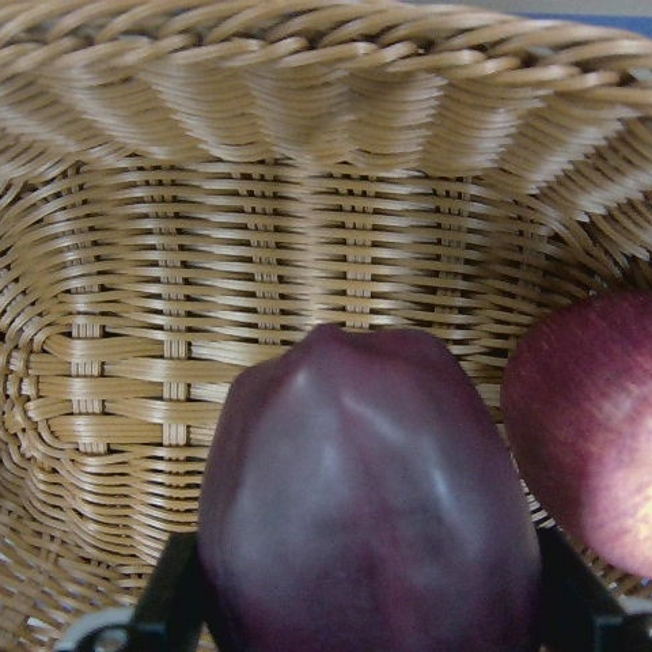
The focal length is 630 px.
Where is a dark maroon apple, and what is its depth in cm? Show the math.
Pixel: (364, 512)
Endpoints: (203, 489), (522, 489)
Size in the image = 522 - 203 = 319 px
Physical size ≈ 7.2 cm
Depth = focal length · physical size / size in the image = 630 · 7.2 / 319 = 14.2 cm
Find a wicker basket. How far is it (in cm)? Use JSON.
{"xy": [132, 190], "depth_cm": 21.5}
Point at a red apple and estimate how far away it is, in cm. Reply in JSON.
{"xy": [625, 386], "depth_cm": 16.3}
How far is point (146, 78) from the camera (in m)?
0.165
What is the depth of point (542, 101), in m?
0.158
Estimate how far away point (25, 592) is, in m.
0.243
